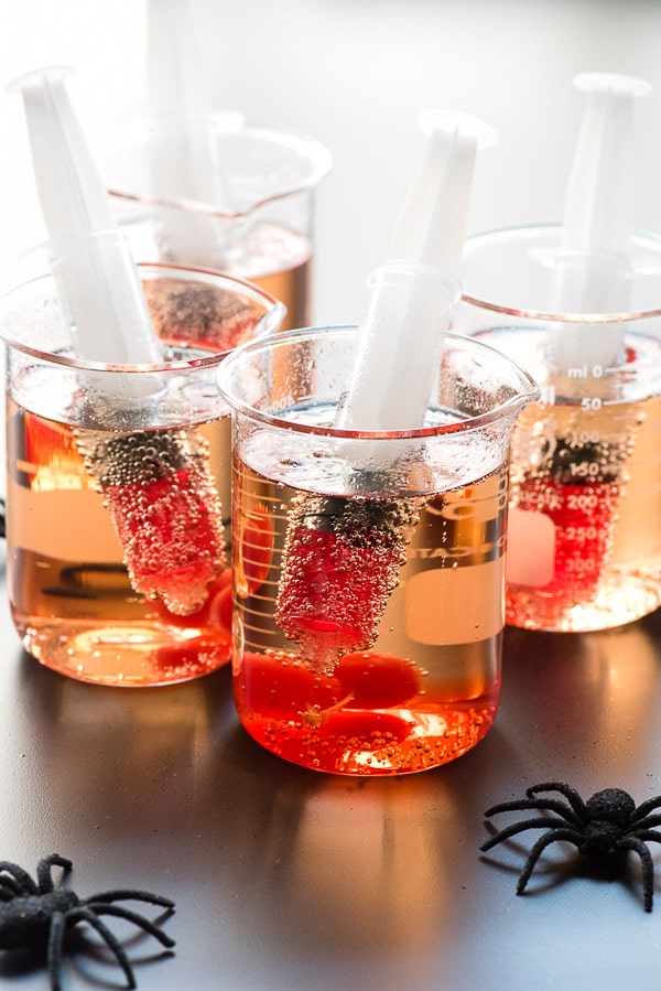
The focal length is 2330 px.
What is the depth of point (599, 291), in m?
0.722
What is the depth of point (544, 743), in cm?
68.6
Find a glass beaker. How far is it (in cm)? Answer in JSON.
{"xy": [367, 556], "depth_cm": 63.5}
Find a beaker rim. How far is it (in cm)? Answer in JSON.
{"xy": [421, 432], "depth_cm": 62.1}
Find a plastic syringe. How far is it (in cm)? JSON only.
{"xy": [381, 398], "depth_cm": 65.1}
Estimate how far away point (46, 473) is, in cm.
68.5
